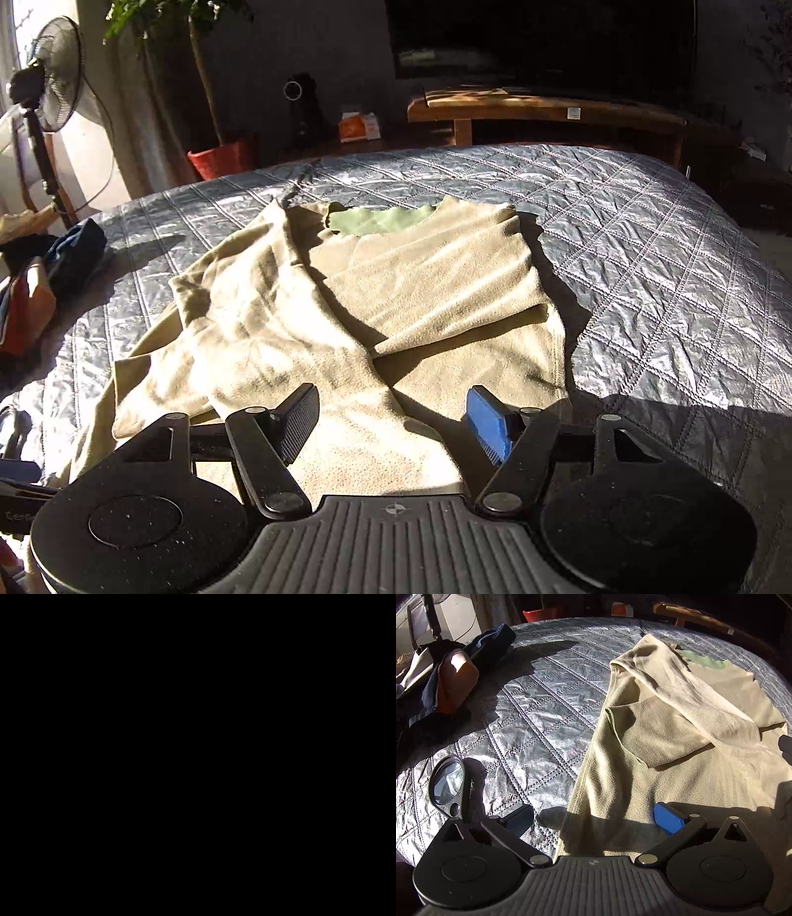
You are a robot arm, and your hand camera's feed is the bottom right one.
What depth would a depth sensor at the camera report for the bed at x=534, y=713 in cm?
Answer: 21.5 cm
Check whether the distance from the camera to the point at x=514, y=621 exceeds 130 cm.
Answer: no
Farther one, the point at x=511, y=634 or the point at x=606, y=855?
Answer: the point at x=511, y=634
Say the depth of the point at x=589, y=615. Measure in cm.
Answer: 81.9 cm
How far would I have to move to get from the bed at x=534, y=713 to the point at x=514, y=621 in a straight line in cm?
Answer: 105.4 cm
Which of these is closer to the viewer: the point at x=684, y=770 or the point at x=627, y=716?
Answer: the point at x=684, y=770
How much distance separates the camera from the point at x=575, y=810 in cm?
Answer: 14.4 cm
